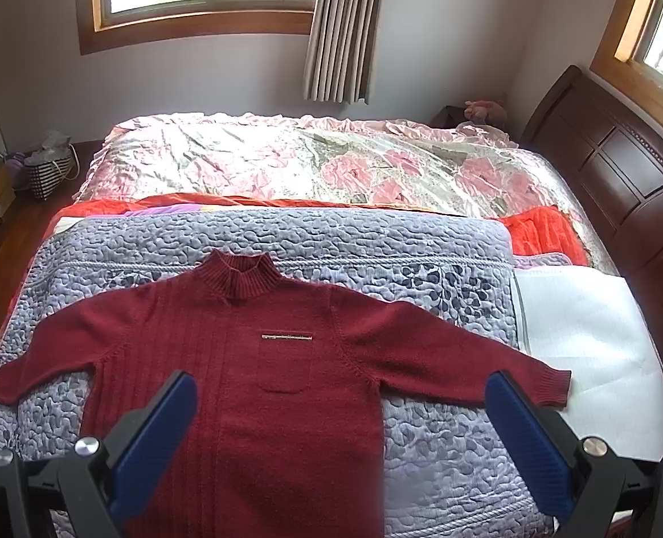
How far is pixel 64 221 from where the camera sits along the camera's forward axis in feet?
2.667

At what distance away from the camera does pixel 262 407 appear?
0.500 metres

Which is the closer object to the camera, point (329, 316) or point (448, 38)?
point (329, 316)

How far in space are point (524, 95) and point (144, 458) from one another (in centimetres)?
227.3

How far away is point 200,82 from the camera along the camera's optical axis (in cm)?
176.5

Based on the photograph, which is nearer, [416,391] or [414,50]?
[416,391]

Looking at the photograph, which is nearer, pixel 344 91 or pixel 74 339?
pixel 74 339

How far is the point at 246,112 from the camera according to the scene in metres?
1.954

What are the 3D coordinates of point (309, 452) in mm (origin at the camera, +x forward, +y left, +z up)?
(459, 34, -266)

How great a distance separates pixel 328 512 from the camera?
0.408 metres

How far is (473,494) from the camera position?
1.407ft

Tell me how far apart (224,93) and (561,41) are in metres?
1.969

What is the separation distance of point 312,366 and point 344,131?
115.1 cm

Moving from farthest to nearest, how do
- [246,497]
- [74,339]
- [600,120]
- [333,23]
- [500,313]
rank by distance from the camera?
[333,23] > [600,120] > [500,313] > [74,339] > [246,497]

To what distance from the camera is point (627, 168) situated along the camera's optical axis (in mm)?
944

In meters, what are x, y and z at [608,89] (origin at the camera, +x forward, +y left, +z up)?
(1.044, -1.229, 0.822)

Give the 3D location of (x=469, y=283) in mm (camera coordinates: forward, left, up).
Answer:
(657, -274, -28)

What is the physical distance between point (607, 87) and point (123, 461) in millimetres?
1843

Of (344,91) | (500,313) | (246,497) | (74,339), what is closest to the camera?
(246,497)

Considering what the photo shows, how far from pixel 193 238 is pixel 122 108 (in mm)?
1823

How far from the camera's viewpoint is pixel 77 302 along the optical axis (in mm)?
560

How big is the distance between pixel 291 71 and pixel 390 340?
1.765 metres

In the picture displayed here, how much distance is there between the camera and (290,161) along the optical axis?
127.3 cm
